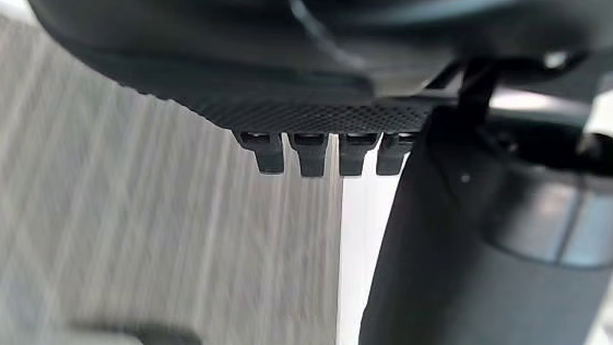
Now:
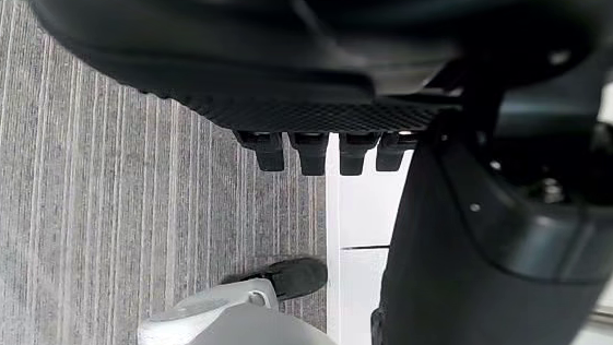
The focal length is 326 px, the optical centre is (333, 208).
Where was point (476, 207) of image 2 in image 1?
on the gripper
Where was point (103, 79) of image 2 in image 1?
[154, 126]
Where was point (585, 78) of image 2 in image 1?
on the gripper
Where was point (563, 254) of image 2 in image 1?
on the gripper
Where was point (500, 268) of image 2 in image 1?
on the gripper
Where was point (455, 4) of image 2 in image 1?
on the gripper
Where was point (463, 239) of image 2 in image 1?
on the gripper
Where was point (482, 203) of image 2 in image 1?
on the gripper
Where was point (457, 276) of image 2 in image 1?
on the gripper
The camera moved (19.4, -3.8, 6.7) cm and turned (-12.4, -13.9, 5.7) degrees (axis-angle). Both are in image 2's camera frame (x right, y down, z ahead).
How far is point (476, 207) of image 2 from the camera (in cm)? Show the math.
Same point in image 1: it moves with the camera, so can't triangulate
Depth by eye ≈ 4.9 cm
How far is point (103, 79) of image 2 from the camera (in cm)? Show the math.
Same point in image 1: (154, 126)
Lens distortion: small
Corrected for the turn = (154, 126) rotated by (12.4, 13.9, -5.7) degrees = (228, 73)
Parallax in x = 228 - 103 = 125 px
Pixels from centre = 228 - 333 = -105 px
Depth = (focal length × move right - pixels from centre × move ahead) / parallax = (326 × 19.4 - (-105) × 6.7) / 125 = (6324.4 - (-703.5)) / 125 = 7027.9 / 125 = 56.2 cm
